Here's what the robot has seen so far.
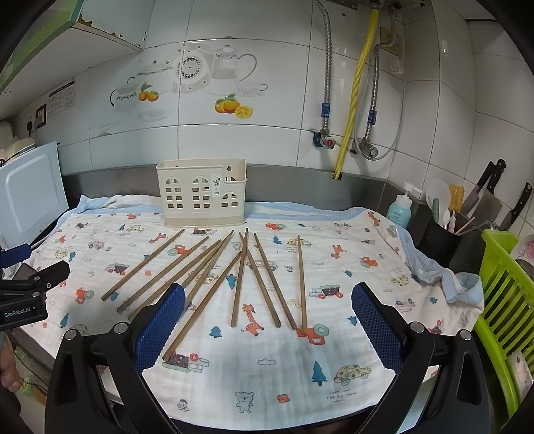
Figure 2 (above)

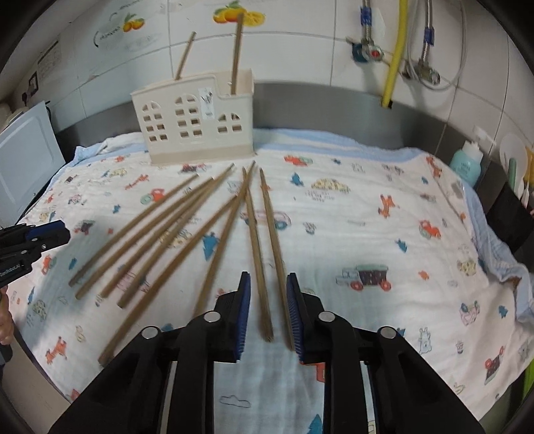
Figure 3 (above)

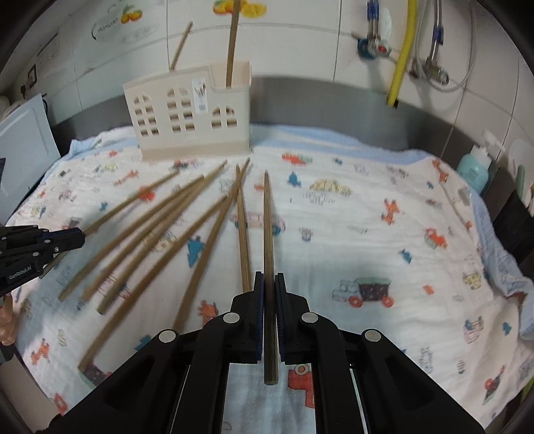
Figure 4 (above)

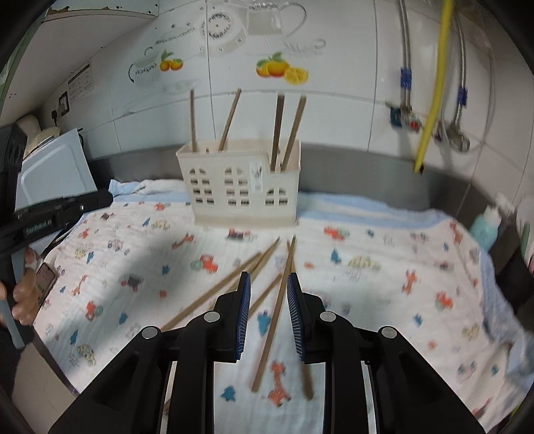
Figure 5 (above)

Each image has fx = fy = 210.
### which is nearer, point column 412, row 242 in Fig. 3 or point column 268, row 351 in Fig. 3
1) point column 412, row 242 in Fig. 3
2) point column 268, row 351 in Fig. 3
2

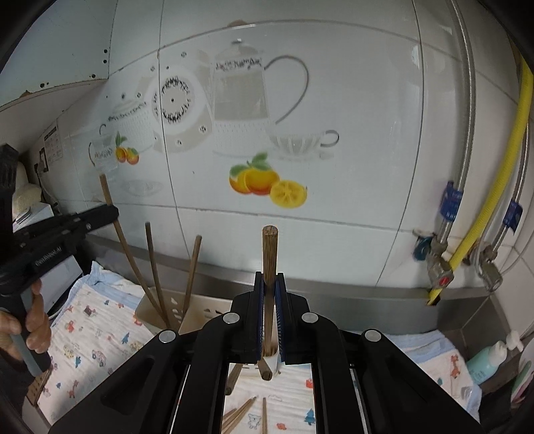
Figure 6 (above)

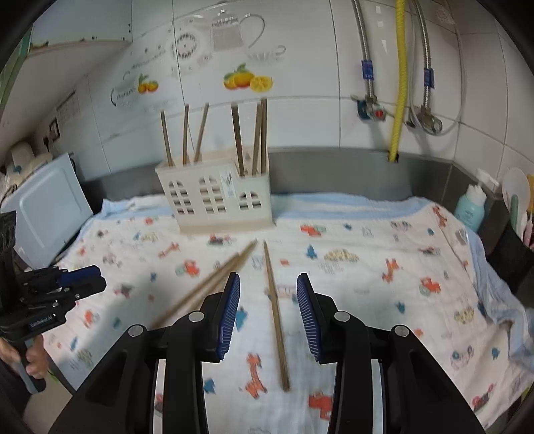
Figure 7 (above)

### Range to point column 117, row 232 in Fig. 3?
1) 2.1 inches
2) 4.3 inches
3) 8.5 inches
3

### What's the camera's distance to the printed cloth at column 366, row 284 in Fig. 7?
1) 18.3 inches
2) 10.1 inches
2

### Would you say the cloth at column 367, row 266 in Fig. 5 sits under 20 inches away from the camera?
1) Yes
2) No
1

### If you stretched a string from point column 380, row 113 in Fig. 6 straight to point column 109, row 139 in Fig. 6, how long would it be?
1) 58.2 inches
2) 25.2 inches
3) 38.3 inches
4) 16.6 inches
4

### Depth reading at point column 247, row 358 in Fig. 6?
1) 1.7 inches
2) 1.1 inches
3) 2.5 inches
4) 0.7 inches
3

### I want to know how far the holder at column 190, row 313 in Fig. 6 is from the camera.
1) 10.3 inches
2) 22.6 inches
1

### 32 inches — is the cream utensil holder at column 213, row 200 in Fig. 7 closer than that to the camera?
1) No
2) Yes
2

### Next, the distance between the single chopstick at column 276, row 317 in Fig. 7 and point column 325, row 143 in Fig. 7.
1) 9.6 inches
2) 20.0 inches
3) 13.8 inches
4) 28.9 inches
3

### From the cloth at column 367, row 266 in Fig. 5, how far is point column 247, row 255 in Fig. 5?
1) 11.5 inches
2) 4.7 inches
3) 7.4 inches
3

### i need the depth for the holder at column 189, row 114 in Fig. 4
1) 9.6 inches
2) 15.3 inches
1

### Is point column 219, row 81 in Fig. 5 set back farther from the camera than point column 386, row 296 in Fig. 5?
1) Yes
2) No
1

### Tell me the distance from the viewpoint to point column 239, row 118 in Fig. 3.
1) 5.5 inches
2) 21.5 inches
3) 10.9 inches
3

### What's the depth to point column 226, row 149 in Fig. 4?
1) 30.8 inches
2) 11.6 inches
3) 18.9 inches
2

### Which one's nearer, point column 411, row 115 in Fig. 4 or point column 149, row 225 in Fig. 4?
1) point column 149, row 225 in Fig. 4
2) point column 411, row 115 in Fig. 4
1

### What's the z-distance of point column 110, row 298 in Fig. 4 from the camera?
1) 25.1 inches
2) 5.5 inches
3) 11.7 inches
2

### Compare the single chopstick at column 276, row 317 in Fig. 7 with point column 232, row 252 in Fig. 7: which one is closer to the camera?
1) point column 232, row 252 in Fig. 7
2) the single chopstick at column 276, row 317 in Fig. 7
2

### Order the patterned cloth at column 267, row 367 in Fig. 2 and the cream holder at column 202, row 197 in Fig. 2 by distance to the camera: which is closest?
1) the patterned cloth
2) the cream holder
1

